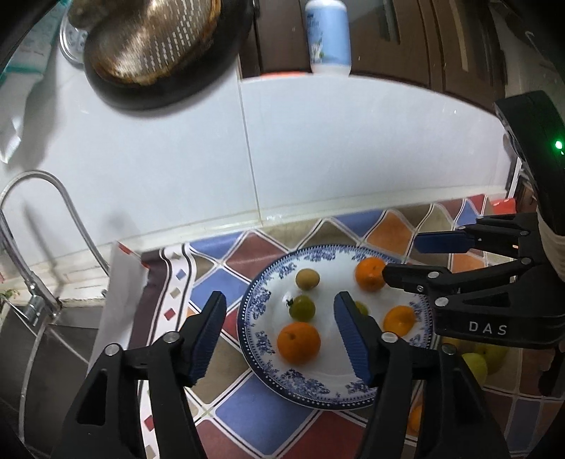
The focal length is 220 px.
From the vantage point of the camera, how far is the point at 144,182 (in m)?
0.259

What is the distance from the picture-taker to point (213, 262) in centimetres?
31.4

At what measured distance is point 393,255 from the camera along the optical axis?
29.4 cm

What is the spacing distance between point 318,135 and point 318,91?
62 millimetres

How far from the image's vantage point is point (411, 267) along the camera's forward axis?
12.6cm

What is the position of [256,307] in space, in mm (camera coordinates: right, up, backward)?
(-27, -77, -238)

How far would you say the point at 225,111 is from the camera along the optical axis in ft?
0.747

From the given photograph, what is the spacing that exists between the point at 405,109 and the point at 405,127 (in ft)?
0.099

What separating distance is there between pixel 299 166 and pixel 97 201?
32.6 centimetres

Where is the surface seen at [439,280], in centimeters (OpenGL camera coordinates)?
(8.9, -2.3, -9.6)

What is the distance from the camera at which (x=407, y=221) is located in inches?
12.57

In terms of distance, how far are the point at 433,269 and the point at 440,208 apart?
30.1 cm

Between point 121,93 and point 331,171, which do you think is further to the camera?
point 331,171

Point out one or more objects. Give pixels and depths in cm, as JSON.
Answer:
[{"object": "wall tiles", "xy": [353, 159], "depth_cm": 29.0}]

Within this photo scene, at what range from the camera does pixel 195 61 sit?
0.159 m

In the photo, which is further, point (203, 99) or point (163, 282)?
point (163, 282)

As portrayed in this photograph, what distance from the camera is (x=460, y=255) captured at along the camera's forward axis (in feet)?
0.882

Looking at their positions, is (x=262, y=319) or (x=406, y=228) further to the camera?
(x=406, y=228)
